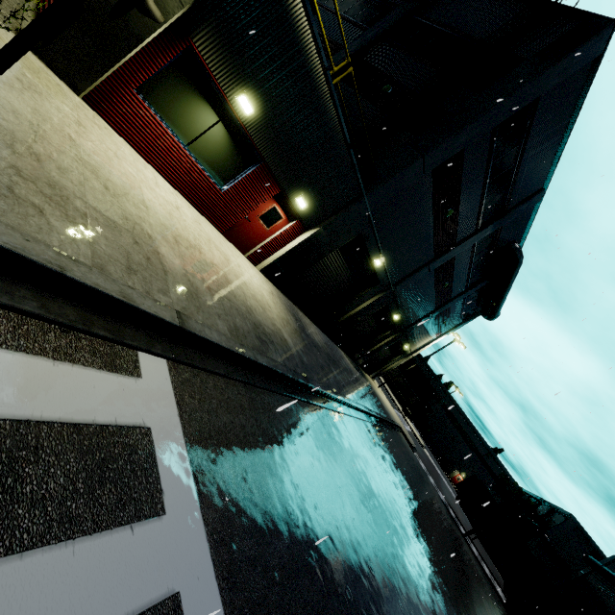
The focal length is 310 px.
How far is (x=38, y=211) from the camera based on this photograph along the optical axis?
3.20 meters

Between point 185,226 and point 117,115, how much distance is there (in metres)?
2.64

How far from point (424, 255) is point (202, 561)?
56.4 ft

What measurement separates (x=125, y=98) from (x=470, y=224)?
652 inches

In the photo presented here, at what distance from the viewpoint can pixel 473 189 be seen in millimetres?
14586

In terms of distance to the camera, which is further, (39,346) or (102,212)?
(102,212)

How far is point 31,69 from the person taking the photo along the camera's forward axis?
493 centimetres

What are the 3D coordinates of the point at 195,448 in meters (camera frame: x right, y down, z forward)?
(-1.31, 1.65, 3.60)

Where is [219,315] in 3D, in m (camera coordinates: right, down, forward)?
(-1.68, 0.16, 5.87)

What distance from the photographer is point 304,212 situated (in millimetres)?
11102

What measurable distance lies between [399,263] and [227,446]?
581 inches

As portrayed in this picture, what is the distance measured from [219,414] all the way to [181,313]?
1576mm

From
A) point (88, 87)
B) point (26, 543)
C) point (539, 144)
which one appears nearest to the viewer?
point (26, 543)

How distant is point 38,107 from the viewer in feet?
14.6

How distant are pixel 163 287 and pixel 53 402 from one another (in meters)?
2.37

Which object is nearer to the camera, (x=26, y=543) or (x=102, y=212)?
(x=26, y=543)

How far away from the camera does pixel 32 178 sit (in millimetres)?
3416

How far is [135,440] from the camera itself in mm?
2951

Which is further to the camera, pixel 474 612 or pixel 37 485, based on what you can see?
pixel 474 612

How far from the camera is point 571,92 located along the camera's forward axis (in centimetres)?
1241

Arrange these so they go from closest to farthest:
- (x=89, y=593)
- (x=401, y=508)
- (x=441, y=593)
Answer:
(x=89, y=593) < (x=441, y=593) < (x=401, y=508)

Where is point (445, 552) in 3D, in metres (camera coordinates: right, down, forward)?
(6.12, 10.86, 13.66)

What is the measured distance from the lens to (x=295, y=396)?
7695 millimetres
